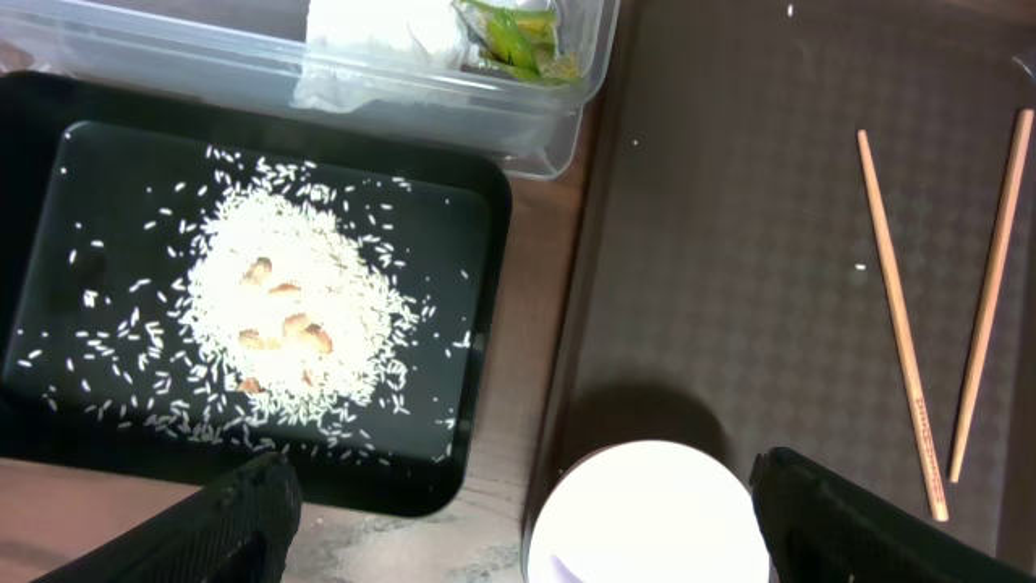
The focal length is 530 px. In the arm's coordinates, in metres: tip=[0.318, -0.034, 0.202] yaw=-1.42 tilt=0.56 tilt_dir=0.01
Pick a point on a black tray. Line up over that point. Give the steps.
Black tray: pixel (88, 131)
Spot straight below the gripper: (486, 386)
Gap right in the picture ≈ -0.232 m
Gap up in the picture ≈ 0.143 m
Picture right, in the arm's axes = (cos(yaw), sin(yaw)) = (cos(-1.42), sin(-1.42)) = (0.150, -0.989)
Picture up, in the arm's axes = (-sin(yaw), cos(yaw)) = (0.989, 0.150)
Move = gap right × picture right + gap up × picture up = -0.232 × (0.150, -0.989) + 0.143 × (0.989, 0.150) = (0.107, 0.251) m
Goal = tip + move = (0.318, -0.034) + (0.107, 0.251) = (0.425, 0.217) m
Length of the move = √(0.107² + 0.251²) = 0.273 m
Lined up before the move (within 0.02 m)? 0.273 ≥ 0.02, so no
